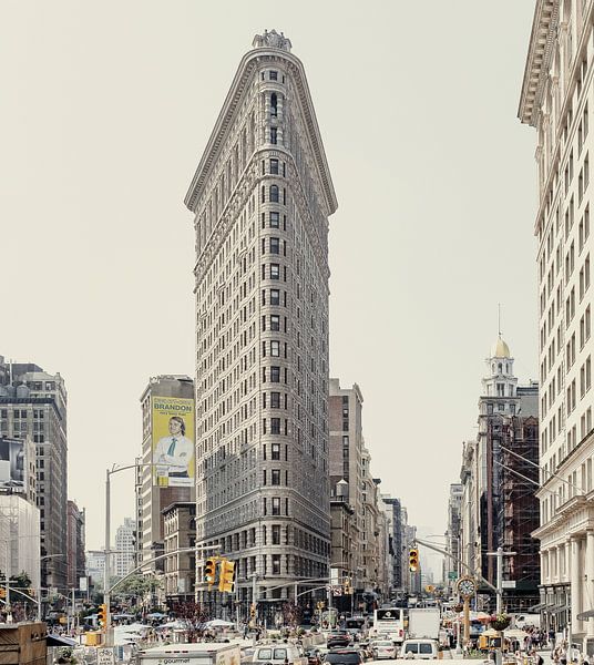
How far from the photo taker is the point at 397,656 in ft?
209

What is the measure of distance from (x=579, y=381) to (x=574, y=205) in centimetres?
1015

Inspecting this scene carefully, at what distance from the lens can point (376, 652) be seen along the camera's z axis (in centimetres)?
6812

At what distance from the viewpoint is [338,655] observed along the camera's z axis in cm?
5606

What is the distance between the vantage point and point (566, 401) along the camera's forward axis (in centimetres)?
7594

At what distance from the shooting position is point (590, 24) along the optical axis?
6400cm

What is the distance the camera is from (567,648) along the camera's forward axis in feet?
217

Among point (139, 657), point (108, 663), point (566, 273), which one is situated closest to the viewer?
point (139, 657)

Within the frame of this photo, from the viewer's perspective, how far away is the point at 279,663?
52062 millimetres

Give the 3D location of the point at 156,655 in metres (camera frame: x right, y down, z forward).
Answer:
(-3.51, 8.09, 31.53)

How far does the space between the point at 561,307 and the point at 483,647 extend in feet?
83.0

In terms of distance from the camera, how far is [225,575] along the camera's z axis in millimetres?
62281

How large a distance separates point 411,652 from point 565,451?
83.3ft

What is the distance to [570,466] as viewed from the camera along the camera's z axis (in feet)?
229

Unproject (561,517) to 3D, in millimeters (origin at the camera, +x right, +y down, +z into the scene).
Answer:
(14789, 10325, 70438)

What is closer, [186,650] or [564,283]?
[186,650]

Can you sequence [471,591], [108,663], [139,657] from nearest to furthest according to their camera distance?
1. [139,657]
2. [108,663]
3. [471,591]

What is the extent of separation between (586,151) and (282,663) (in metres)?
30.7

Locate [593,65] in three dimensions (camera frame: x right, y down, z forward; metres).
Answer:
(14.59, -13.11, 61.94)

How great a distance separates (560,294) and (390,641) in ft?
79.1

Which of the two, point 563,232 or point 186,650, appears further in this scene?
point 563,232

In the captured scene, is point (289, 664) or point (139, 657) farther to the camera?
point (289, 664)

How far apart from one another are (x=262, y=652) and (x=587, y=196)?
28.4m
